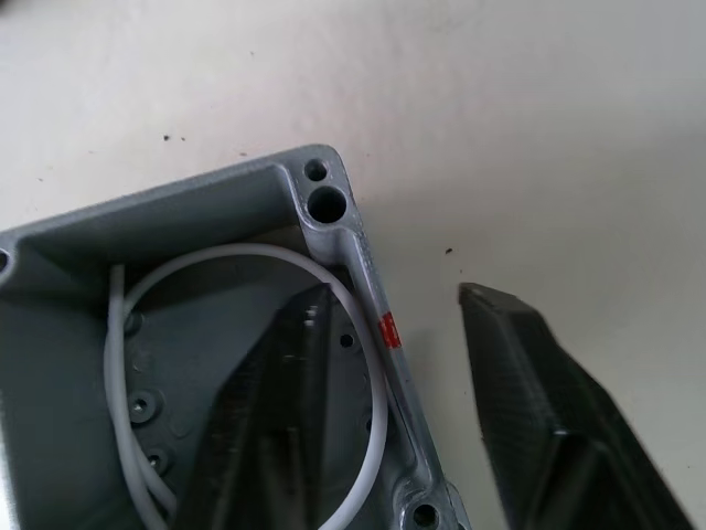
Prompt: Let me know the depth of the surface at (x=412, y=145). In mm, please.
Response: roughly 130 millimetres

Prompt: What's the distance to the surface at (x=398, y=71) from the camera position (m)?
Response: roughly 0.134 metres

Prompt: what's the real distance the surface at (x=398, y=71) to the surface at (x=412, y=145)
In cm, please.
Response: roughly 2.5 centimetres

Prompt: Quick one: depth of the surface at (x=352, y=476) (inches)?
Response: roughly 3.9 inches

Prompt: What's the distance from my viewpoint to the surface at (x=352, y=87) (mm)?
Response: roughly 133 millimetres

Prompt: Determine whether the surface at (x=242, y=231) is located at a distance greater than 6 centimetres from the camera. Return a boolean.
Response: true

